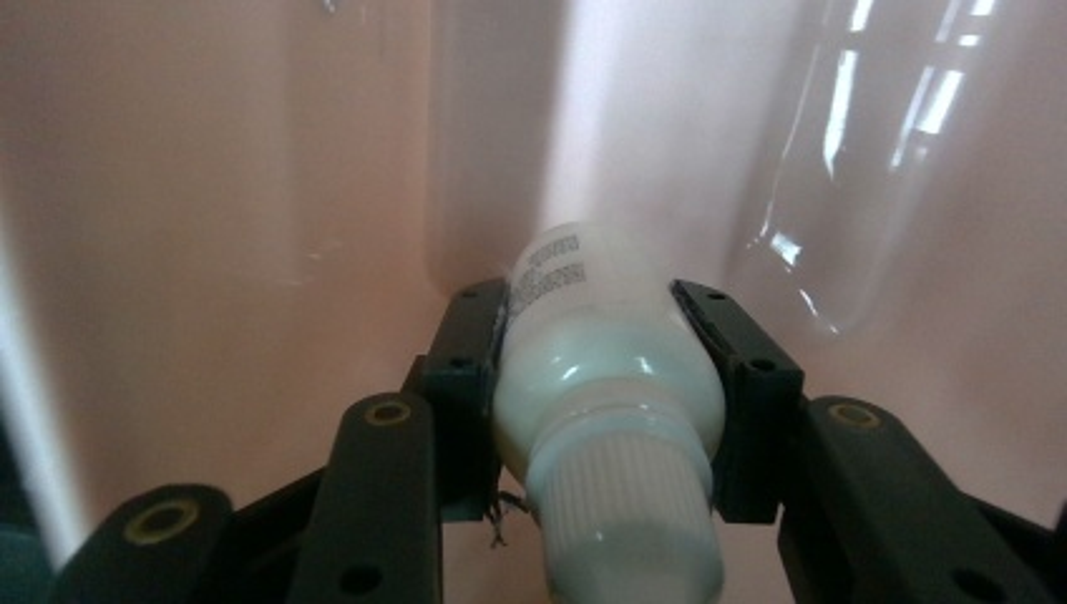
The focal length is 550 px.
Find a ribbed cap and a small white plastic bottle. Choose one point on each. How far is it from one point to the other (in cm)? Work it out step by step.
Ribbed cap: at (617, 486), depth ~ 6.0 cm
Small white plastic bottle: at (610, 413), depth ~ 6.7 cm
Difference in the image plane ~ 0.7 cm
Depth difference = 6.7 - 6.0 = 0.7 cm
Total distance = sqrt(difference in the image plane**2 + depth difference**2) = sqrt(0.7**2 + 0.7**2) = 1.0 cm
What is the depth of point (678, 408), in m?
0.070
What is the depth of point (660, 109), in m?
0.153
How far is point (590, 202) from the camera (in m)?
0.166
